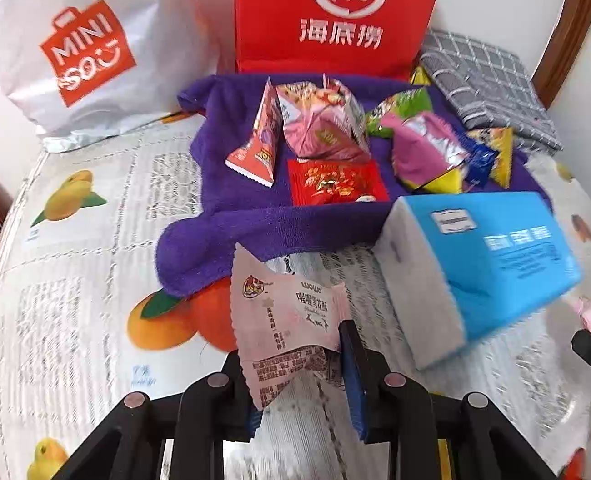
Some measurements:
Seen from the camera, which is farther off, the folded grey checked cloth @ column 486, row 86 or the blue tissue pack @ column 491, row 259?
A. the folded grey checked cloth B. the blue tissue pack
A
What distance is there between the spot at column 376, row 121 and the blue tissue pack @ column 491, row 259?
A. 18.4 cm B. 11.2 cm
A
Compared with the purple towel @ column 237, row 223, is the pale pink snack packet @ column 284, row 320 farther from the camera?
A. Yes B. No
B
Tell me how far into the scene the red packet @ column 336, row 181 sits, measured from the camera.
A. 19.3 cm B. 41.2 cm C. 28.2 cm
A
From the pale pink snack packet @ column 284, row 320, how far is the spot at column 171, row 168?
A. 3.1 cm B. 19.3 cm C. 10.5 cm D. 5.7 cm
B
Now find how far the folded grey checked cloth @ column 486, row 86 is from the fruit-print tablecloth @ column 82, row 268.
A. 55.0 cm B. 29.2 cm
A
